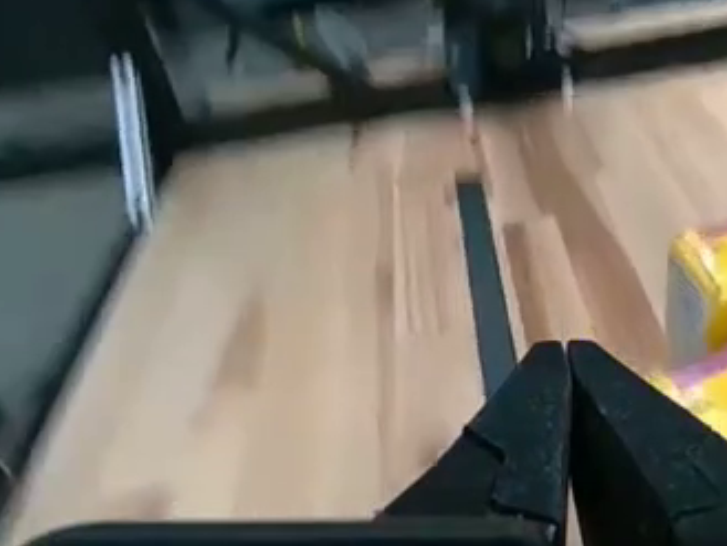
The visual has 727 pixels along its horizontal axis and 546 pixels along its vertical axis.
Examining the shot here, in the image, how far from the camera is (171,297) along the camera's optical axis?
625 mm

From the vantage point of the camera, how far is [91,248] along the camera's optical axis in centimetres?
71.9

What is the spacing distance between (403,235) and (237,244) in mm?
151

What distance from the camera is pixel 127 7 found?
70.3 cm

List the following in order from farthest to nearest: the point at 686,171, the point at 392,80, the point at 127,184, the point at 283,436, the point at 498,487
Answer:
the point at 392,80
the point at 127,184
the point at 686,171
the point at 283,436
the point at 498,487

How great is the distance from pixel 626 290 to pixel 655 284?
0.071 ft

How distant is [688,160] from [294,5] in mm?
680

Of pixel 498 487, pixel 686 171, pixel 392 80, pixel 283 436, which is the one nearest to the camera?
pixel 498 487

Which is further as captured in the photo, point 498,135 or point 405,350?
point 498,135

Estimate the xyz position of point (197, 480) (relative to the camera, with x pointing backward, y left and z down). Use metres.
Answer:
(-0.458, 0.095, 0.123)

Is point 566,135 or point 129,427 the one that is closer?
point 129,427

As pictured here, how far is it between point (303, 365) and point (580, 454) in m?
0.44

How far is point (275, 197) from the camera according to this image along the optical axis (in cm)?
71.8

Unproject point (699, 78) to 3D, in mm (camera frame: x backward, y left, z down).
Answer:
(-716, -361, -211)

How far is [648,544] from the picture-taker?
0.06 meters

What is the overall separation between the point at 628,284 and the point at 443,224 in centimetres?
17.6

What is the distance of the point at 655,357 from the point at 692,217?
0.16 meters

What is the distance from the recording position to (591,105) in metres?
0.72

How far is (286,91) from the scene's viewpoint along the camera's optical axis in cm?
85.0

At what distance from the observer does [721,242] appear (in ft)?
0.81

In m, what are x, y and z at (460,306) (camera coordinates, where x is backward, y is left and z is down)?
(-0.522, -0.072, 0.024)

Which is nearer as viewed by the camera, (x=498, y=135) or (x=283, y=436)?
(x=283, y=436)

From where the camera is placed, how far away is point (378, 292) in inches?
21.97
